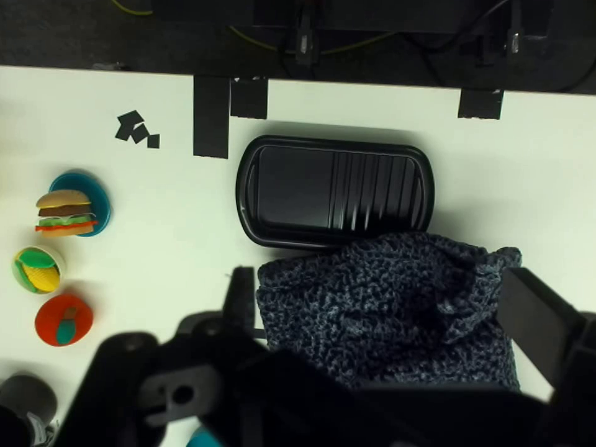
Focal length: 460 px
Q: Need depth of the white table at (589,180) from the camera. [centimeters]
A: About 57.1cm.
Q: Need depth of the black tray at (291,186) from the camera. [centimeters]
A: About 62.5cm.
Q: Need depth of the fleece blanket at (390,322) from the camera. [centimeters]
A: About 54.9cm.
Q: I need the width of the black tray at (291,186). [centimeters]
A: The black tray at (291,186): about 14.4cm.
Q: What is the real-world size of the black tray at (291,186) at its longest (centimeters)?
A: Estimated 26.3cm.
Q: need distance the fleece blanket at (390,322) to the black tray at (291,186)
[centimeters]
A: Best guess: 22.1cm.
